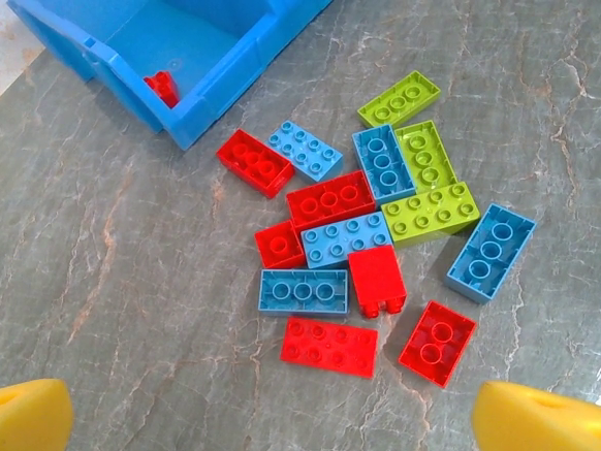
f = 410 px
Which is closer to the gripper's jaws: the small red studded plastic brick near (319, 345), or the long blue brick near (499, 239)?
The small red studded plastic brick.

Please tell me if, in the camera image, the end effector must shift up or down to be aimed at the bright blue rectangular plastic bin near (214, 45).
Up.

Forward distance along the tool axis, fingertips to the bright blue rectangular plastic bin near (214, 45)?
41.9 cm.

Should the TCP slide left or right to align with the light blue brick near (328, 243)?
Right.

find the forward offset of the light blue brick near (328, 243) from the fingertips along the gripper's axis
21.0 cm.

